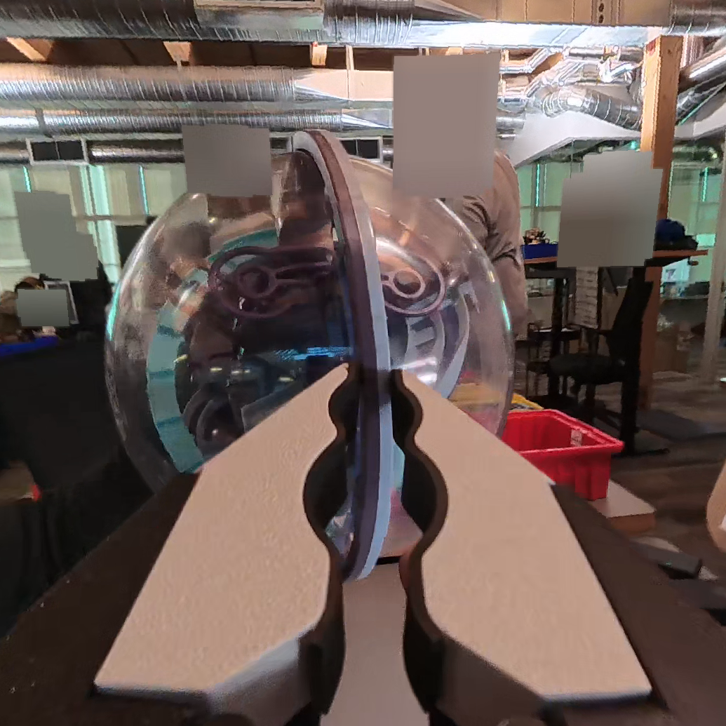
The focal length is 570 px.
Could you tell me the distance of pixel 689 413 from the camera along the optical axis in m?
4.508

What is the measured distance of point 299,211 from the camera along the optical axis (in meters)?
0.164

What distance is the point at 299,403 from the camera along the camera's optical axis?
11.5 centimetres

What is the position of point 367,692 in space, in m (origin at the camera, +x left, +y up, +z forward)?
(-0.005, -0.356, 0.572)

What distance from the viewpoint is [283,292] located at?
16.0cm

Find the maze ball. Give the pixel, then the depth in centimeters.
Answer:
(217,302), 16.3 centimeters

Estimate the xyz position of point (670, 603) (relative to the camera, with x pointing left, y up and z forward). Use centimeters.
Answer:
(-4.0, -3.2, 7.0)

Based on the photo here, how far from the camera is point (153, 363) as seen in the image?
0.167 m

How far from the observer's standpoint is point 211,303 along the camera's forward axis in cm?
16.4

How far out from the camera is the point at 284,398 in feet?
0.518

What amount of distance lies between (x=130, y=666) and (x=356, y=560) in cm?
9.1

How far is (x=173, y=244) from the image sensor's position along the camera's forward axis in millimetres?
172
